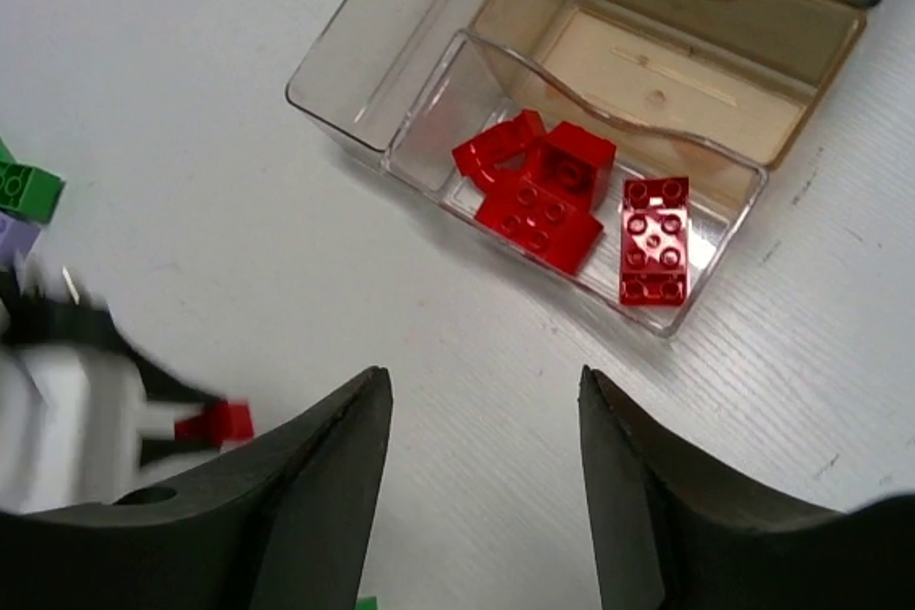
Considering only horizontal position, should the small green brick at pixel (28, 191) be moved right or left to be centred in the frame?
A. right
B. left
A.
After the gripper moves 10 cm in its pointing direction, are the fingertips beyond the point level with the small green brick at pixel (28, 191)?
A. Yes
B. No
B.
As seen in the picture, which way should the gripper move horizontally to close the gap between itself and the red lego at pixel (652, 279)?
A. left
B. right
B.
Determine whether a 7 cm forward translation of the gripper moves the fingertips beyond the point level with the red lego at pixel (652, 279).
A. No
B. Yes
A.
Going by the image alone, is the lilac brick at pixel (16, 235) on the right or the left of the red lego at pixel (652, 279)?
A. left
B. right
A.
